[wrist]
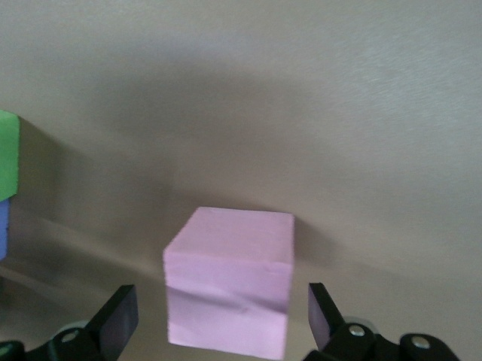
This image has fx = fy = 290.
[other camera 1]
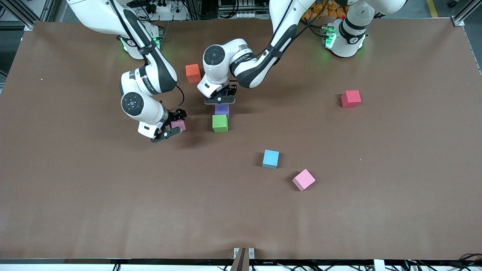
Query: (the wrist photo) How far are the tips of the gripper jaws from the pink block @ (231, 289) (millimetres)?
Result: 31
